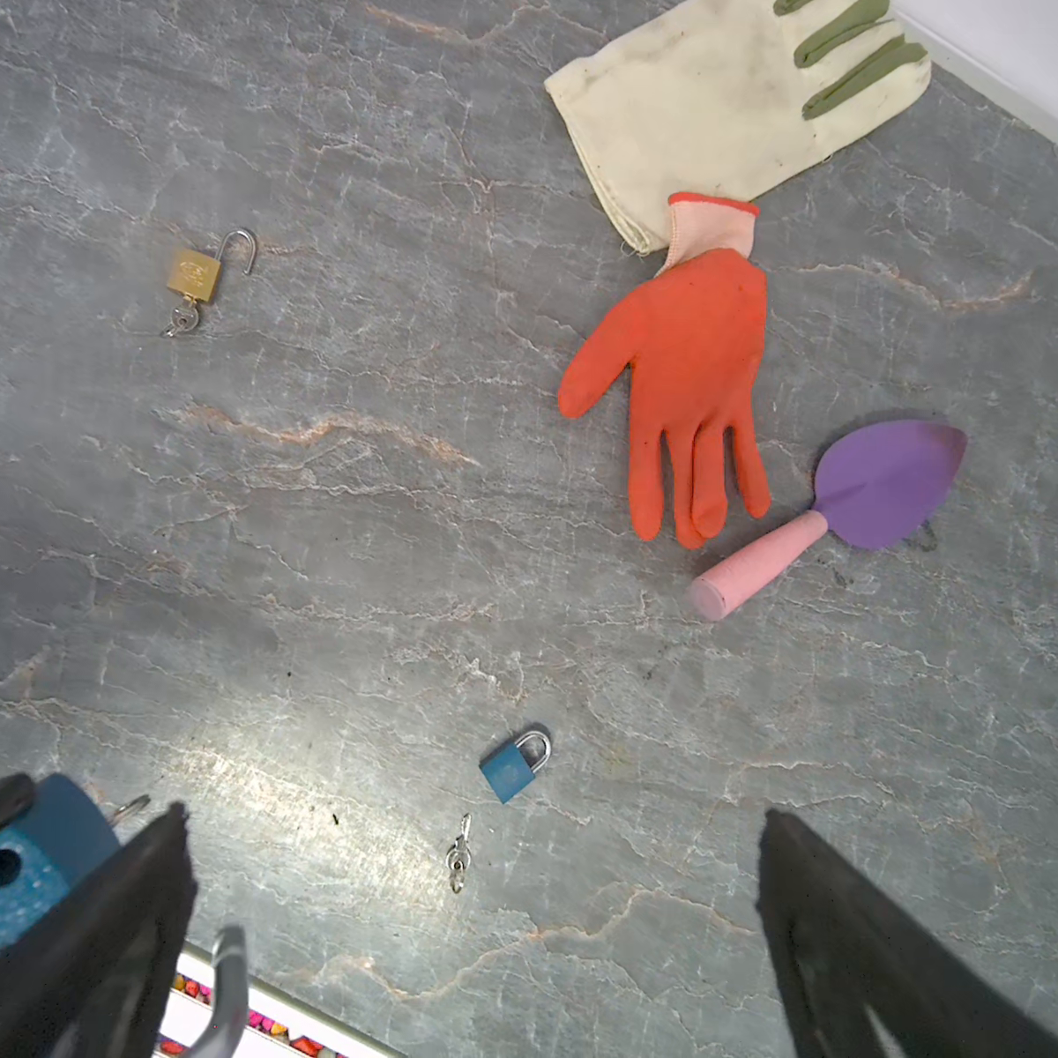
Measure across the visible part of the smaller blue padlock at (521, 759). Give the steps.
Physical size ≈ 4.6 cm
Opposite edges: (488, 784), (551, 738)
Size in the image = sqrt((551 - 488)^2 + (784 - 738)^2) = 78 px
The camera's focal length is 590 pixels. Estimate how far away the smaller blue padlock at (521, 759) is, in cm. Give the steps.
Depth = focal length * physical size / size in the image = 590 * 4.6 / 78 = 34.8 cm
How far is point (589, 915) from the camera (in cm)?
35.3
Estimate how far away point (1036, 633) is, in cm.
40.1
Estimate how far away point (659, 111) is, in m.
0.390
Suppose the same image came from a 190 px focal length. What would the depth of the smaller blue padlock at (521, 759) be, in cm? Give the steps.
Depth = focal length * physical size / size in the image = 190 * 4.6 / 78 = 11.2 cm
